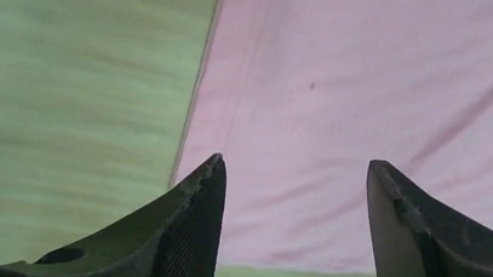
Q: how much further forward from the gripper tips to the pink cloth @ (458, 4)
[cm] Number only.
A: 13.1
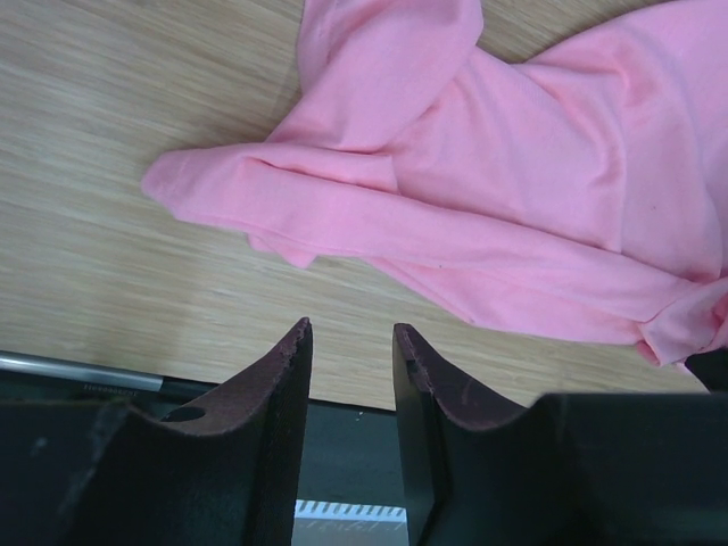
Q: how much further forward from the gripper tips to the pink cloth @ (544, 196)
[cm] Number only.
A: 16.5
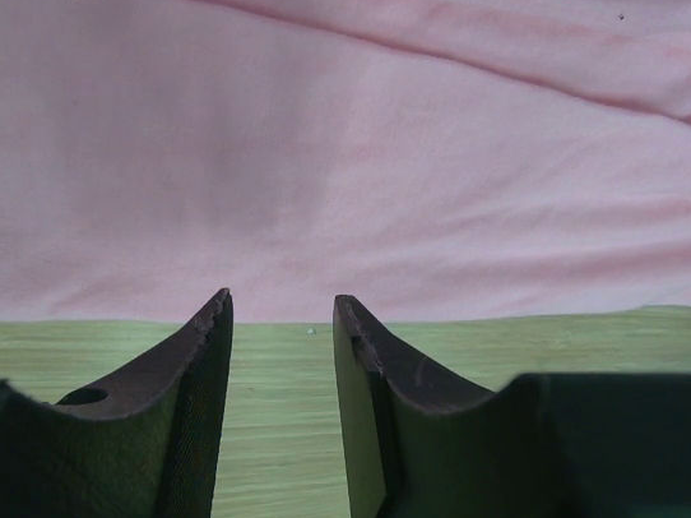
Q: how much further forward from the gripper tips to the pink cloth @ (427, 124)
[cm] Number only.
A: 5.9
